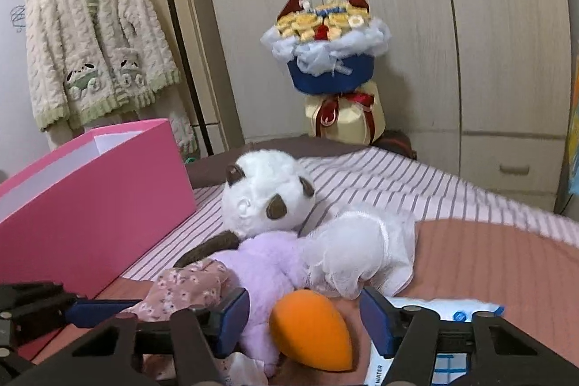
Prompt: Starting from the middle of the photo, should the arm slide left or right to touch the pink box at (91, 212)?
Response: left

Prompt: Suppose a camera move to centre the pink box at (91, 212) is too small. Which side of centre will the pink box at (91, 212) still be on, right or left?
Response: left

